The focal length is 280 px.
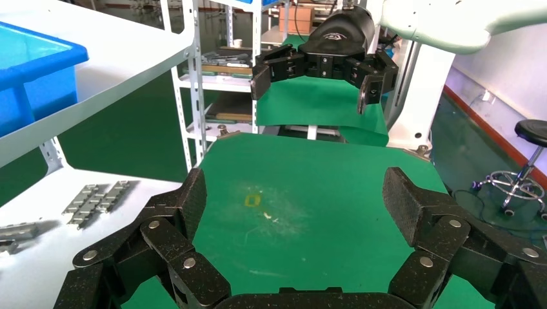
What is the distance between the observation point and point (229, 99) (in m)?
1.874

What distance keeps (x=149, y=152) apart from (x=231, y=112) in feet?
2.536

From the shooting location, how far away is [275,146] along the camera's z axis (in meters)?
0.750

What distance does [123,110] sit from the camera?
2.586 m

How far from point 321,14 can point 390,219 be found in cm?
283.7

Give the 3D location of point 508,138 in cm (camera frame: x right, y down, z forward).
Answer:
(208.7, -17.8, 247.4)

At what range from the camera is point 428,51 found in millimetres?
1468

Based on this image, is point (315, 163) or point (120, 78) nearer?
point (120, 78)

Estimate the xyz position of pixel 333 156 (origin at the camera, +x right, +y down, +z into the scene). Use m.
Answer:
(0.152, -0.005, 0.727)

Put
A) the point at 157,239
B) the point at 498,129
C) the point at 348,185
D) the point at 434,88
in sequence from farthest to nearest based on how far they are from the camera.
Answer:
the point at 498,129
the point at 434,88
the point at 348,185
the point at 157,239

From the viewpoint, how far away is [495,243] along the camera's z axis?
0.094 meters

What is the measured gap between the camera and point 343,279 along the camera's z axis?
0.434 meters

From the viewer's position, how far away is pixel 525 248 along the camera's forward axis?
0.091m

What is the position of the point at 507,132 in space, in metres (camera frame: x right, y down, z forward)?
(2.095, -0.225, 2.491)

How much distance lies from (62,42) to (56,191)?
1.833ft

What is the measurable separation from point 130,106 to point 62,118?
8.715 ft

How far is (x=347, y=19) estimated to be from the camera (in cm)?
33.9

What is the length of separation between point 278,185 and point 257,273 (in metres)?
0.219

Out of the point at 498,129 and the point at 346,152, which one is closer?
the point at 346,152

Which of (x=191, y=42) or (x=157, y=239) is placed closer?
(x=157, y=239)

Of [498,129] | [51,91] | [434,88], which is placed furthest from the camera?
[498,129]

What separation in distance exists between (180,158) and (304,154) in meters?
1.495

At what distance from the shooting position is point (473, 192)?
1.981 meters
